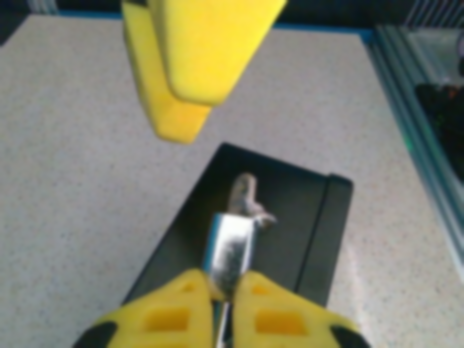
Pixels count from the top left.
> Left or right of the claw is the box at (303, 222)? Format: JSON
{"answer": "right"}
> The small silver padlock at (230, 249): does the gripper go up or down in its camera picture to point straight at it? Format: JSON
{"answer": "up"}
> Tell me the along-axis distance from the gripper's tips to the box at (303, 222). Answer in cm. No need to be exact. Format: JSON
{"answer_cm": 7}
